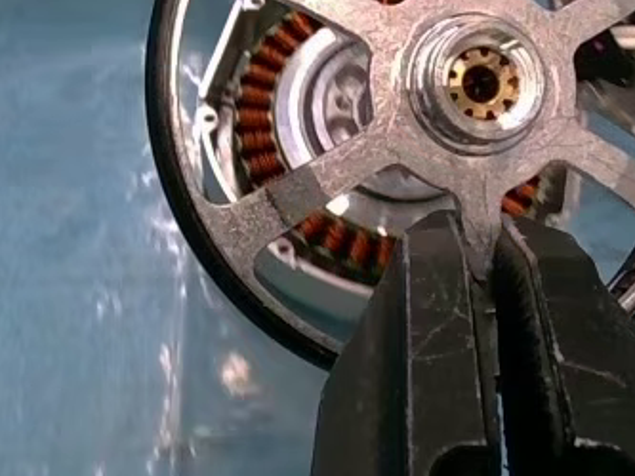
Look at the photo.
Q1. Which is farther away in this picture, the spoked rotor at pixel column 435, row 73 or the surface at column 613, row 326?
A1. I think the spoked rotor at pixel column 435, row 73.

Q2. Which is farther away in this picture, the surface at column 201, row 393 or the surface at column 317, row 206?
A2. I think the surface at column 201, row 393.

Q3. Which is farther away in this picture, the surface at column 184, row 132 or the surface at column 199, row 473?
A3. I think the surface at column 199, row 473.

